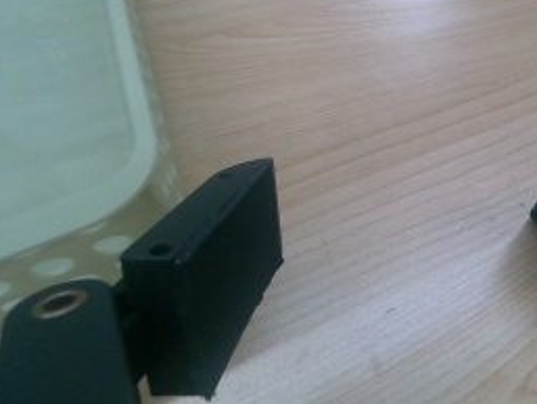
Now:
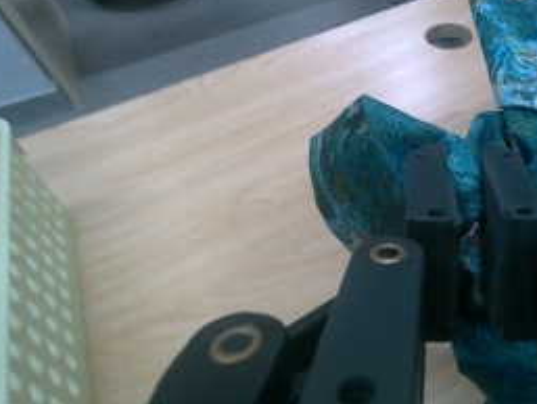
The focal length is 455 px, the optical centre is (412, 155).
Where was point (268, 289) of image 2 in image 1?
[328, 27]
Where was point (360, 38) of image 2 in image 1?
out of view
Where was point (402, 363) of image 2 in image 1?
on the gripper
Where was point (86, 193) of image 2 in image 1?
out of view
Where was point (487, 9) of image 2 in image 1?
out of view
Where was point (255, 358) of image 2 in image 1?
on the gripper
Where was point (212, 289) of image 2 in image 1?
[270, 19]
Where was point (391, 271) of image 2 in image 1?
on the gripper
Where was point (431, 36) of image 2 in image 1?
out of view
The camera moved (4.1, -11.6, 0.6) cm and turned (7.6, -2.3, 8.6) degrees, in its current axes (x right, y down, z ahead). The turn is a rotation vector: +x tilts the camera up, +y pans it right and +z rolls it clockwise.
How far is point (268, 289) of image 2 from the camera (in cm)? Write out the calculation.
In image 1: (328, 27)
Lens distortion: small
Without the rotation = (328, 27) rotated by (-7.6, 2.3, -8.6) degrees = (336, 103)
Shift in y = 103 - 289 = -186 px
Pixels from centre = 103 - 155 = -52 px
Depth = (focal length * move down - pixels from centre * move ahead) / shift = (455 * (-11.6) - (-52) * 0.6) / (-186) = (-5278 - (-31.2)) / (-186) = -5246.8 / (-186) = 28.2 cm
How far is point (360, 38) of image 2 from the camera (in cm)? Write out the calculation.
In image 1: out of view, so can't triangulate
Depth by eye ≈ 47.1 cm
